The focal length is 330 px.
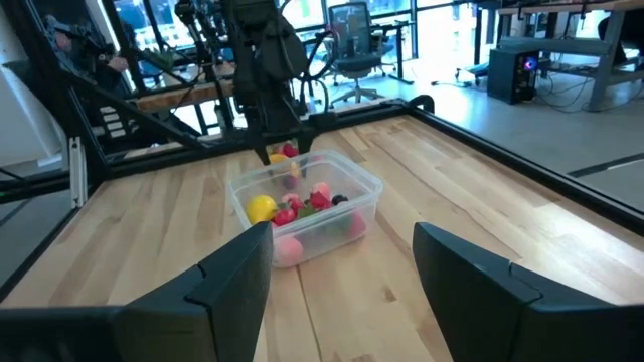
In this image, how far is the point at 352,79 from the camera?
12.342ft

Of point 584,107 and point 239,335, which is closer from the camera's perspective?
point 239,335

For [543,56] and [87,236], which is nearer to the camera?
[87,236]

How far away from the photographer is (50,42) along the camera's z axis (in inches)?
23.78

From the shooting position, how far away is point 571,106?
272.5cm

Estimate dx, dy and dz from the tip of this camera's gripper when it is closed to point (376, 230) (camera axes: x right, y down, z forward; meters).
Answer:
(0.061, 0.044, 0.310)

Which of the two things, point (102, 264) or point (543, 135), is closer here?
point (102, 264)

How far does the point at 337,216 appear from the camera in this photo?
14.12 inches

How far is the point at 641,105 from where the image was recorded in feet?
8.300

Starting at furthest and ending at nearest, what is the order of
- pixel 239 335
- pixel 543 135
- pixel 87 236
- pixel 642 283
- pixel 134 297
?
pixel 543 135, pixel 87 236, pixel 134 297, pixel 642 283, pixel 239 335

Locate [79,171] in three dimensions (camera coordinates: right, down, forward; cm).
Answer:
(-48.7, -2.1, 65.5)

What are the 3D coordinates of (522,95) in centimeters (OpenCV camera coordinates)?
(188.1, -80.9, 301.9)

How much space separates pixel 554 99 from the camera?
2937 mm

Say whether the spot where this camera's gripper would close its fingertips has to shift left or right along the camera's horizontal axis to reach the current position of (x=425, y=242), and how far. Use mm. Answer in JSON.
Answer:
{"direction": "right", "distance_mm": 21}

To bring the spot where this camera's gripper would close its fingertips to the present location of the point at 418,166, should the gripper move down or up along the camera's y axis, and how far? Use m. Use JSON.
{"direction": "up", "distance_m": 0.045}

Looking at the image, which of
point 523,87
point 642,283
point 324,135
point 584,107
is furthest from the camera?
point 523,87

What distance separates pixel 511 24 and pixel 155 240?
4.112m

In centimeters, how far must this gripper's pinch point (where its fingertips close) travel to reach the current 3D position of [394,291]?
24.3

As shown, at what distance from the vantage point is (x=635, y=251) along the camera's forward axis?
32.5 centimetres

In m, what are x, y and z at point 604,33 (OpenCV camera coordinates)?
(2.298, -1.201, 2.625)

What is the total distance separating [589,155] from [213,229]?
232.6cm

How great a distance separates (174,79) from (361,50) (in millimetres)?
2330

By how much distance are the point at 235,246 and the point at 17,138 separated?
4.372 meters

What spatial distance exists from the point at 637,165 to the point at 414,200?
2103 mm

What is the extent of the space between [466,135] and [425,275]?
586mm

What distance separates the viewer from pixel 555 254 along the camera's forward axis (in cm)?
33.7

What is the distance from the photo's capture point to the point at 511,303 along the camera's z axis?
0.205 ft
